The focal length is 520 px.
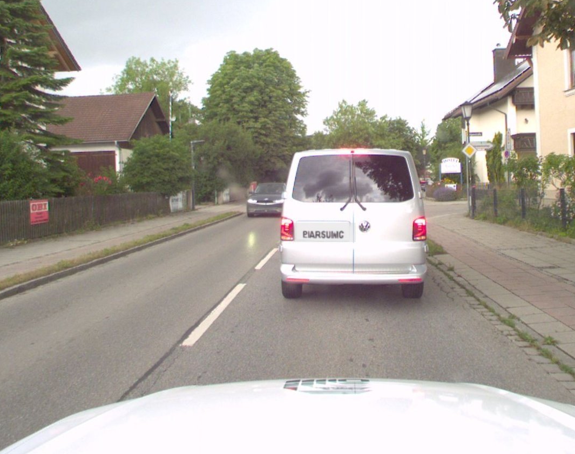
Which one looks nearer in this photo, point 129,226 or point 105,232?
point 105,232

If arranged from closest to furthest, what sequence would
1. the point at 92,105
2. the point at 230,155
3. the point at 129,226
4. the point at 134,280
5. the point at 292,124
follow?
the point at 134,280, the point at 129,226, the point at 230,155, the point at 92,105, the point at 292,124

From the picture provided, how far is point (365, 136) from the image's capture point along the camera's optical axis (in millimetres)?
77352

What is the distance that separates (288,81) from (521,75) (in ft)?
75.5

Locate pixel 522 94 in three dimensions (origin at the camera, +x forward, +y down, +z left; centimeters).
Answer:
(3430, -897, -1618)

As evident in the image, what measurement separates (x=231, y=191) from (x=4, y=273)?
3077 centimetres

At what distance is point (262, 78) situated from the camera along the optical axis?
48.5 m

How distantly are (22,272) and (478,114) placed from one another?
39.1 meters

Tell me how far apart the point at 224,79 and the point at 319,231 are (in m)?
45.1

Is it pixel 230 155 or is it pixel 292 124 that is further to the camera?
pixel 292 124

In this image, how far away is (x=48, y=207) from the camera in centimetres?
1469

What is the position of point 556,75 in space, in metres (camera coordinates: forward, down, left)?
(17.10, -5.17, -9.30)

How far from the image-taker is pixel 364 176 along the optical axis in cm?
621

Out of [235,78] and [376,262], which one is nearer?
[376,262]

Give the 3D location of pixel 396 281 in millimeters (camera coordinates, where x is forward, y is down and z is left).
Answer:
(6237, 631, -1304)

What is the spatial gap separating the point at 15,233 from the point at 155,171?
1066 cm

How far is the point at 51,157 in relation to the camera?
1551 cm

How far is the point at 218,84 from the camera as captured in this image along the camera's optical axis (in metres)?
48.8

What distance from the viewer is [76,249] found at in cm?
1258

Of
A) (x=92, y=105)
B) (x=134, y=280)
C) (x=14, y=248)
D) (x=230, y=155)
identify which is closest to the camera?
(x=134, y=280)

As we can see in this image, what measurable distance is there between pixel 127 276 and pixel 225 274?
64.0 inches

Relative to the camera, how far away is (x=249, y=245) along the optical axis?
13118mm

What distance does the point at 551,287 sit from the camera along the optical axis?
6.99m
